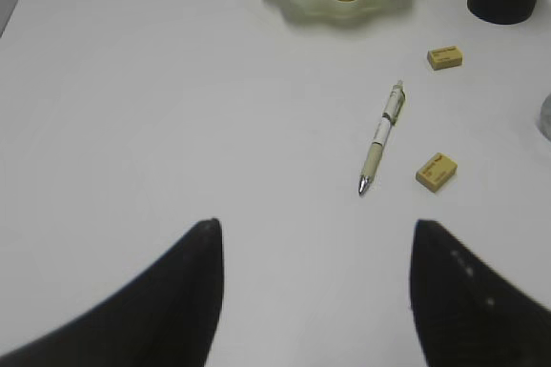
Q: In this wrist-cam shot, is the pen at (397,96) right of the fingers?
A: Yes
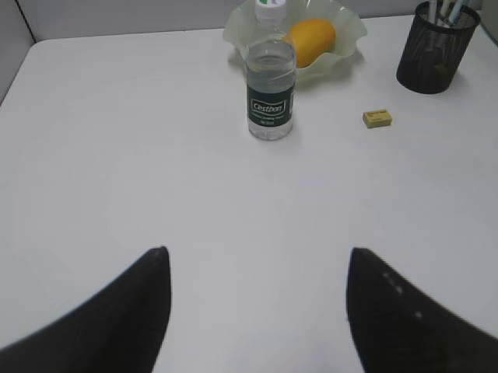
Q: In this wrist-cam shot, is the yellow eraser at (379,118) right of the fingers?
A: Yes
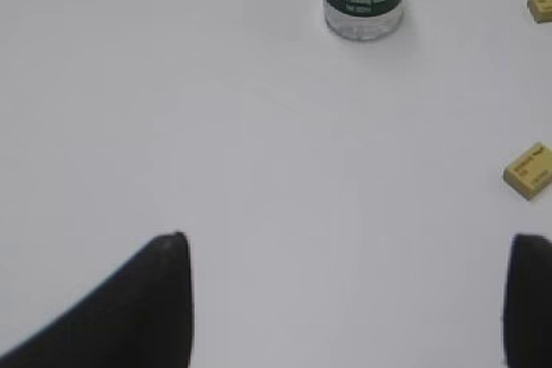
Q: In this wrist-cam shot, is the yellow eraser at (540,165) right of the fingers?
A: Yes
